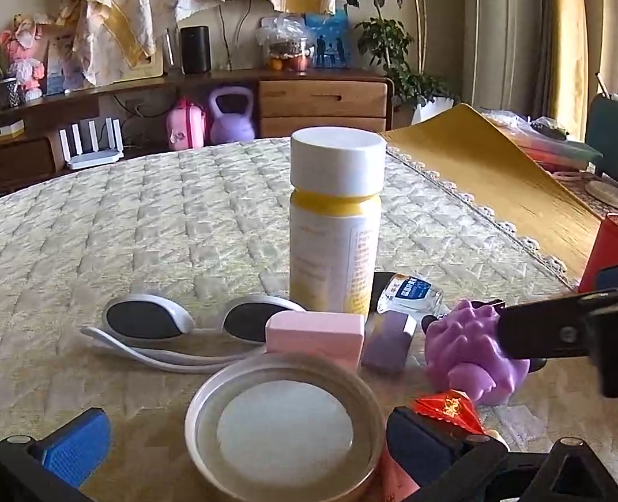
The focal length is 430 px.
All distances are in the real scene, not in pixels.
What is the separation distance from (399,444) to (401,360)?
0.085 m

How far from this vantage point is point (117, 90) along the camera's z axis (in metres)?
1.471

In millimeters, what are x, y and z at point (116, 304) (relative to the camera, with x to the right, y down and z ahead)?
(-94, 25, 195)

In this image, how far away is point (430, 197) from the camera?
427 mm

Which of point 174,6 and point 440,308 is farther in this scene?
point 174,6

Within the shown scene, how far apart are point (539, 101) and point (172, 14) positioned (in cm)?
148.8

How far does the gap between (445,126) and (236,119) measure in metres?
1.119

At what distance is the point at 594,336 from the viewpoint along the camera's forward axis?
8.7cm

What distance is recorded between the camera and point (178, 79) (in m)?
1.554

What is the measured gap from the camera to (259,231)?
0.342 meters

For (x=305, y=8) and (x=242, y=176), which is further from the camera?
(x=305, y=8)

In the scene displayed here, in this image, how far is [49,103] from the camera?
4.716ft

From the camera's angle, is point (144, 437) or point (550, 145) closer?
point (144, 437)

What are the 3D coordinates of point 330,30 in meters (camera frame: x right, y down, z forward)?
(0.119, -0.974, 1.732)

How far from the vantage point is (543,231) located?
0.380m

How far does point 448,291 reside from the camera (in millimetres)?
277

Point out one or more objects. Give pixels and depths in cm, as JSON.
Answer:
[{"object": "red wrapper", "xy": [448, 409], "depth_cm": 14.4}, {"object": "round white lid", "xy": [283, 435], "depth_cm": 15.2}, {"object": "lilac block", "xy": [387, 340], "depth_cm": 21.0}, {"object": "pink block", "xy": [315, 334], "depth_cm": 17.5}]

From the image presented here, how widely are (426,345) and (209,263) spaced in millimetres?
168
